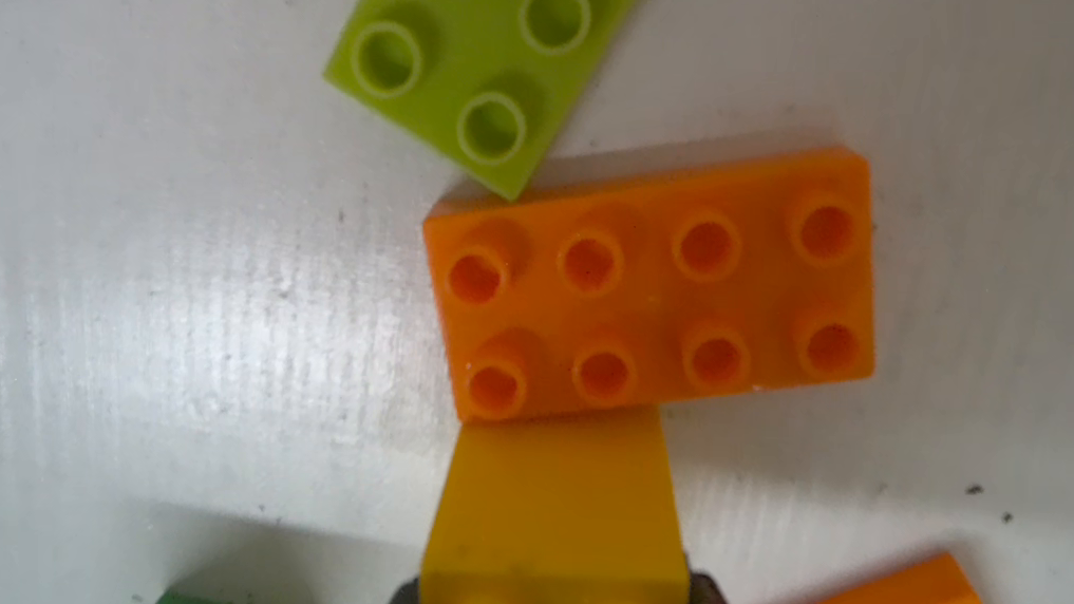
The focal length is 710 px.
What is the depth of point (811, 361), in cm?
10.4
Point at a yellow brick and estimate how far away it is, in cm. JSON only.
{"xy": [557, 560], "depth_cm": 8.6}
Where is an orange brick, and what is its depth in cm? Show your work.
Position in the image: (690, 282)
Edge pixels: (441, 314), (869, 260)
Apparent span = √((869 − 441)² + (314 − 260)²) = 431 px
True span ≈ 6.3 cm
Distance from the camera = focal length × true span / apparent span = 710 × 6.3 / 431 = 10.4 cm
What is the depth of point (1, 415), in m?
0.124
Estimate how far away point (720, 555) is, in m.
0.130
